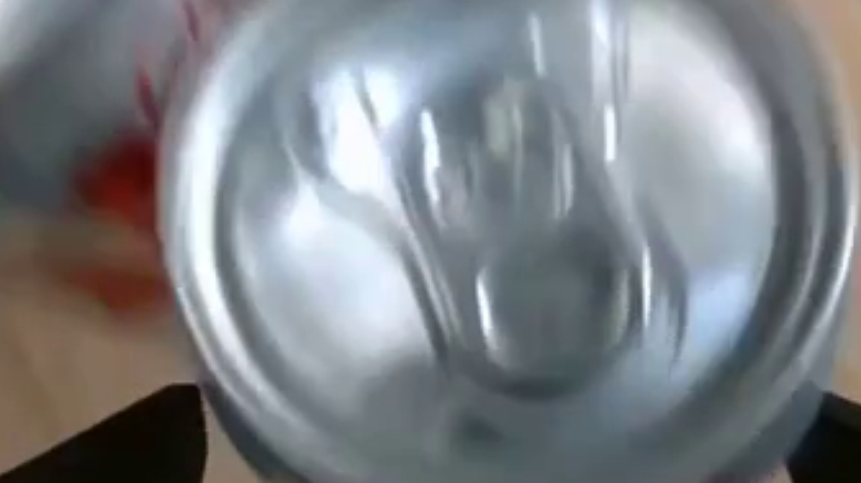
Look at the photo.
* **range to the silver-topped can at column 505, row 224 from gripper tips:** 0.044 metres
